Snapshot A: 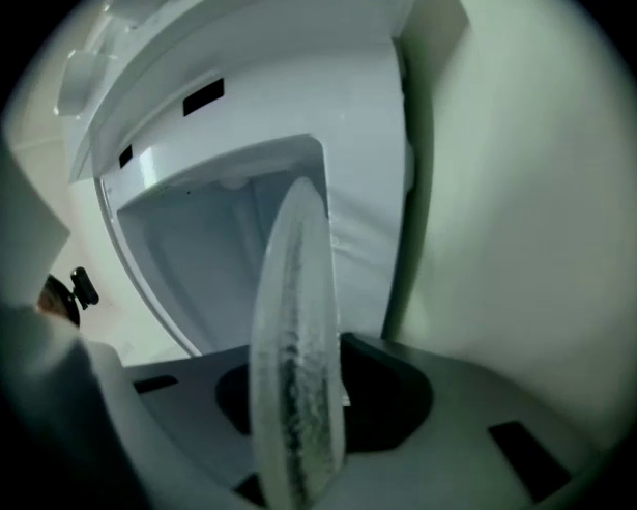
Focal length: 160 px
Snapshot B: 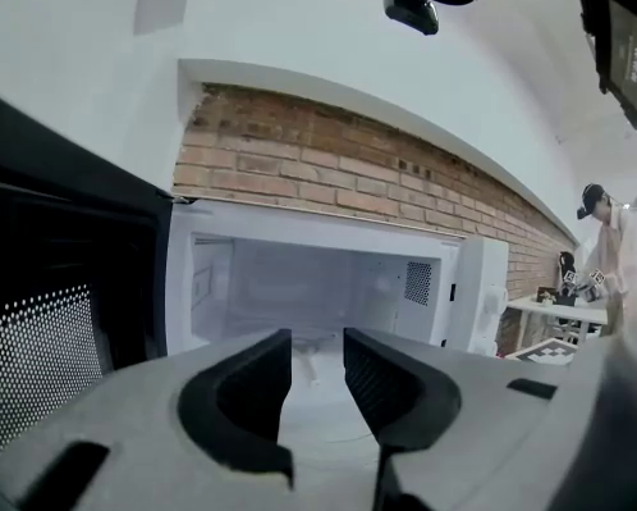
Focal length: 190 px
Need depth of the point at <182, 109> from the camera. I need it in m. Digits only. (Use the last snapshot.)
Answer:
0.380
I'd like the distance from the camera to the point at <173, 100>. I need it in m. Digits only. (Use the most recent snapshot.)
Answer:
0.331
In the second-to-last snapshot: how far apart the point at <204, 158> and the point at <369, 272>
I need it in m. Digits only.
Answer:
0.103
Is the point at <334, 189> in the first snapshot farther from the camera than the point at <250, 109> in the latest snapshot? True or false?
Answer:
False
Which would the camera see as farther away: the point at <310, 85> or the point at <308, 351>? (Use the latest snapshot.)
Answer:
point at <310, 85>
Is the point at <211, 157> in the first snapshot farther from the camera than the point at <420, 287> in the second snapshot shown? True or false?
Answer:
False
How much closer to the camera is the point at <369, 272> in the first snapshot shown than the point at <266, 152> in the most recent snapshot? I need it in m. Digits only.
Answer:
0.424
